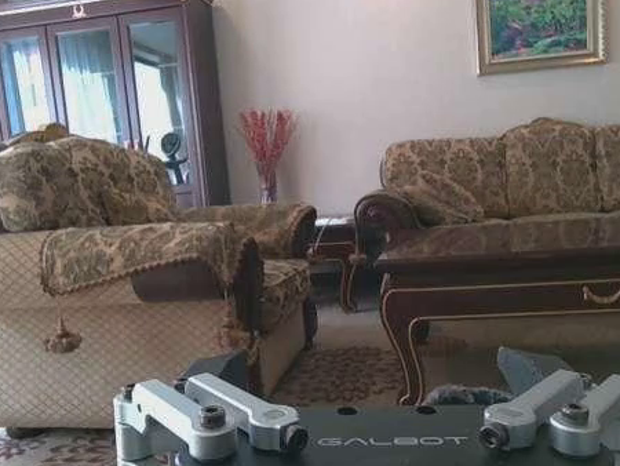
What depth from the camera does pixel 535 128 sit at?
3271mm

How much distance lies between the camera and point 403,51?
11.784 ft

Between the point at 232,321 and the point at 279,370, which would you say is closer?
the point at 232,321

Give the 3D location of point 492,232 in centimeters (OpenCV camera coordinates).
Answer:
(71.3, -0.2, 207.7)

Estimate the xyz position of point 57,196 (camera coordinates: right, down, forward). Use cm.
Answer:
(-79.0, -11.4, 175.3)

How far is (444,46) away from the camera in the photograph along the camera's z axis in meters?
3.529

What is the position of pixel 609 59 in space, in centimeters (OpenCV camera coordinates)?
(190.3, -110.0, 331.1)

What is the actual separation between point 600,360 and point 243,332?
1.384 m

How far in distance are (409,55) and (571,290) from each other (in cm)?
242.7

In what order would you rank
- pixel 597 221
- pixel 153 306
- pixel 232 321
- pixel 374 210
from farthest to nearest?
pixel 374 210
pixel 597 221
pixel 153 306
pixel 232 321

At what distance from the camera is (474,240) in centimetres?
190.2

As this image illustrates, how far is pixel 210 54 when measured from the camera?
12.295 ft

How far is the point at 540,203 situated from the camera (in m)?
3.175

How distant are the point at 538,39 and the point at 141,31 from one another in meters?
2.553

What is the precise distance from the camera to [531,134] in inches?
128.20

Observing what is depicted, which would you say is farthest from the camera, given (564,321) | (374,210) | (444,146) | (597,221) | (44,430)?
(444,146)

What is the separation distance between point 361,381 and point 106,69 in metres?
2.759

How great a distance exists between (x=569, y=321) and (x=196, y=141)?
244.1cm

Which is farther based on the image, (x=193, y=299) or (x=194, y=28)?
(x=194, y=28)

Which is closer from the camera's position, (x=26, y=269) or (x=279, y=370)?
(x=26, y=269)

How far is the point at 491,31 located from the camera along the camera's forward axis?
3.450 meters

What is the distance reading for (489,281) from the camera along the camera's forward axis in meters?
1.622

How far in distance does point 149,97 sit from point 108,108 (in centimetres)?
30.6
